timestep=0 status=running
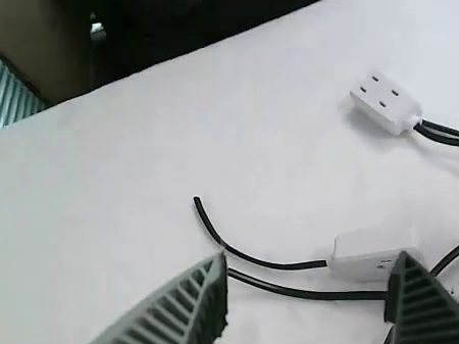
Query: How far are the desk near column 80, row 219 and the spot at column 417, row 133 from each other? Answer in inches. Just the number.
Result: 10.8
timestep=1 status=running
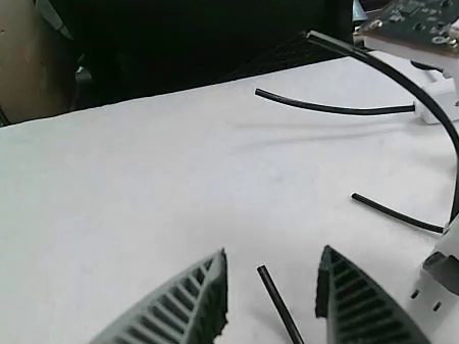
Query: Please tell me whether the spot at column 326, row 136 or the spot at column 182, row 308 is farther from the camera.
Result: spot at column 326, row 136
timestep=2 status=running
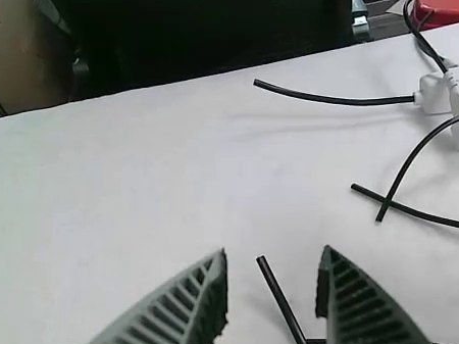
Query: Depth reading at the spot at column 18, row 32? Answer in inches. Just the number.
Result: 48.1
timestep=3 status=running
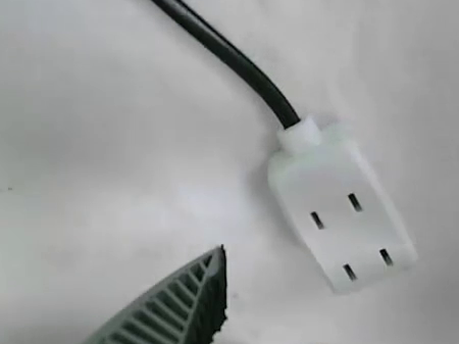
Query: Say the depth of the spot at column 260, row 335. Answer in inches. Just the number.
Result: 7.3
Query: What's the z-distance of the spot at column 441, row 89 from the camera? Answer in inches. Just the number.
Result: 5.2
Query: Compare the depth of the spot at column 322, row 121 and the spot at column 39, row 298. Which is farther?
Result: spot at column 39, row 298
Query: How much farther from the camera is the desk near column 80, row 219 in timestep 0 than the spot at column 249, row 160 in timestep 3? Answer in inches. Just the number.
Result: 9.5
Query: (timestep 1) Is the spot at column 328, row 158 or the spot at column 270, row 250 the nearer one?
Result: spot at column 270, row 250
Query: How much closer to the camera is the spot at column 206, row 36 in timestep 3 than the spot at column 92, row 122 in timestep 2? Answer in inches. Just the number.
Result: 12.5
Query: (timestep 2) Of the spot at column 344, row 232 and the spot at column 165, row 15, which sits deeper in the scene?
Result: spot at column 165, row 15
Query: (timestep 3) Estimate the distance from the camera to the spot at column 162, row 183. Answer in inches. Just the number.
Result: 6.0
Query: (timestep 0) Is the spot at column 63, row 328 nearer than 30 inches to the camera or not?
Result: yes
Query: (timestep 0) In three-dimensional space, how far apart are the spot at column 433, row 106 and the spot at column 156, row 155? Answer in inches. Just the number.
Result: 9.0
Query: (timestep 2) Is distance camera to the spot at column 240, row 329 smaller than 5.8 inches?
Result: no
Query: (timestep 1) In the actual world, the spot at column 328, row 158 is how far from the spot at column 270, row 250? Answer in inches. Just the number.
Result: 3.9
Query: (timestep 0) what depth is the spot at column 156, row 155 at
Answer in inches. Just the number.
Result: 15.9
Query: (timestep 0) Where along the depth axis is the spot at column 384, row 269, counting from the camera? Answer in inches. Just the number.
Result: 10.2
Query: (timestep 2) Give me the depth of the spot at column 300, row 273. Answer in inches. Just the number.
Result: 10.6
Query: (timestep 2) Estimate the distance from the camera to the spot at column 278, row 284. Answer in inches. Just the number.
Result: 10.5
